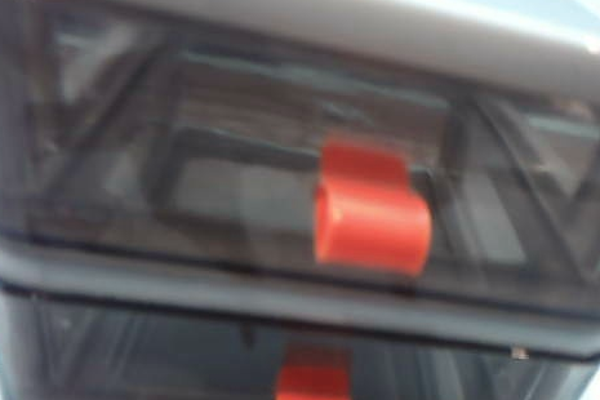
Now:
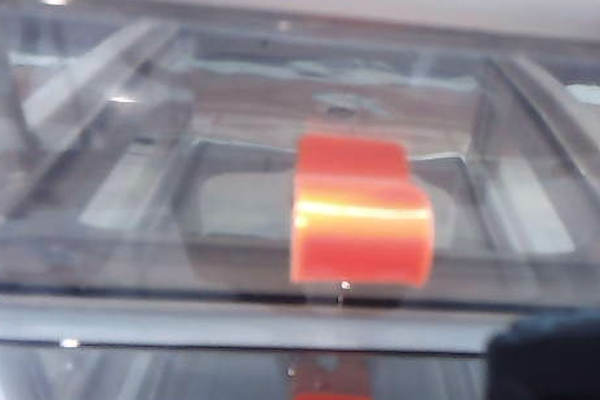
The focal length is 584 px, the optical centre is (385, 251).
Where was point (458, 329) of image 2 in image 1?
[449, 324]
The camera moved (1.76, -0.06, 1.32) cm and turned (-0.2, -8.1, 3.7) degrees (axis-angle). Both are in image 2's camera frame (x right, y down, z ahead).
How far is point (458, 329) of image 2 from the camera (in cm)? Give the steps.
Match in image 1: (449, 324)
Lens distortion: small
Without the rotation = (449, 324) rotated by (0.2, 8.1, -3.7) degrees = (539, 317)
Shift in x = 539 − 458 = 81 px
Pixels from centre = 539 − 385 = 154 px
Depth = (focal length × move right − pixels from centre × move ahead) ÷ shift = (584 × 1.76 − 154 × 1.32) ÷ 81 = (1027.84 − 203.28) ÷ 81 = 824.56 ÷ 81 = 10.2 cm
